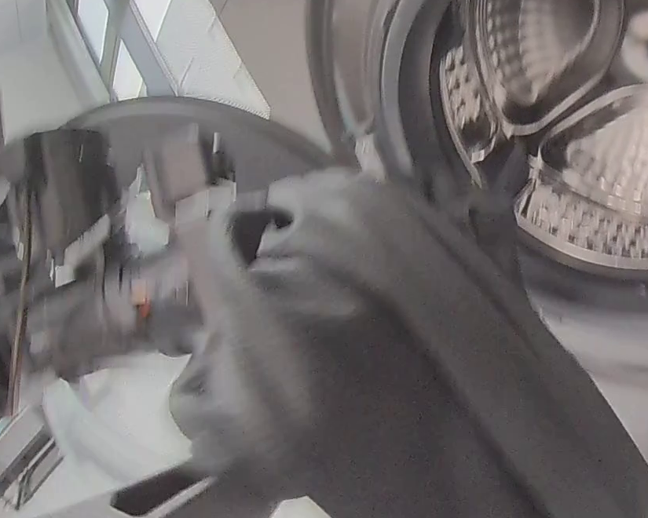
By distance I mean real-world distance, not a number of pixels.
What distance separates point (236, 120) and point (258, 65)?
8.8 centimetres

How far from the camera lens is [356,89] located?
31.8 cm

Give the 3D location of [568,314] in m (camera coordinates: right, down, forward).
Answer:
(0.196, 0.051, 0.295)

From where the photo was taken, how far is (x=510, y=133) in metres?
0.537

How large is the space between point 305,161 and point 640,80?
390mm

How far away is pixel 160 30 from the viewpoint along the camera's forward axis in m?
2.267

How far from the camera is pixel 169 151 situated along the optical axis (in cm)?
19.1

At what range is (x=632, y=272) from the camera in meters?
0.286

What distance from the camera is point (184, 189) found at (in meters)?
0.191

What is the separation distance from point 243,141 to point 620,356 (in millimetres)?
364

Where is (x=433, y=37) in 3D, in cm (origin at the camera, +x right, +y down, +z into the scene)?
(7.2, -16.6, 27.2)

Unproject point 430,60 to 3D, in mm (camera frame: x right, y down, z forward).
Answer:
(75, -157, 293)

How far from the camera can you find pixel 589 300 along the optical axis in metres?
0.291

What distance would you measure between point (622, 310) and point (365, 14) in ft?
0.996

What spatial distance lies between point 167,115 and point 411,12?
21.3cm

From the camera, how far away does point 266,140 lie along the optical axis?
33.8cm

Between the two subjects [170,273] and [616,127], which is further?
[616,127]

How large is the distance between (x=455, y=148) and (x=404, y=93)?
98 mm

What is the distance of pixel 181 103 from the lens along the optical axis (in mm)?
340
